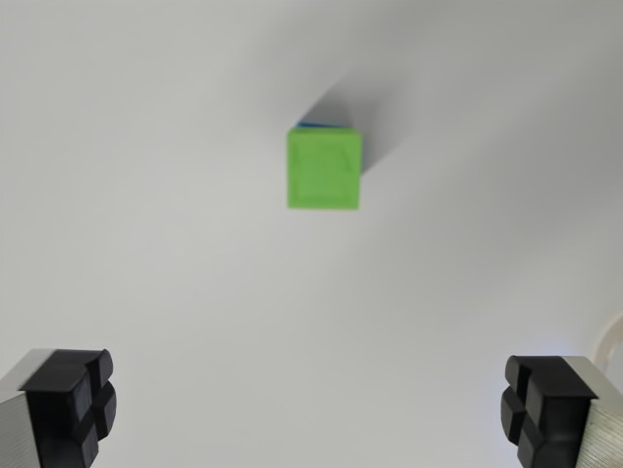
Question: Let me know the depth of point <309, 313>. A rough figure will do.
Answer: 20 inches.

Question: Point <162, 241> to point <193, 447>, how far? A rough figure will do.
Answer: 10 inches.

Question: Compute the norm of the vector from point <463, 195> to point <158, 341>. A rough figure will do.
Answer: 13 inches.

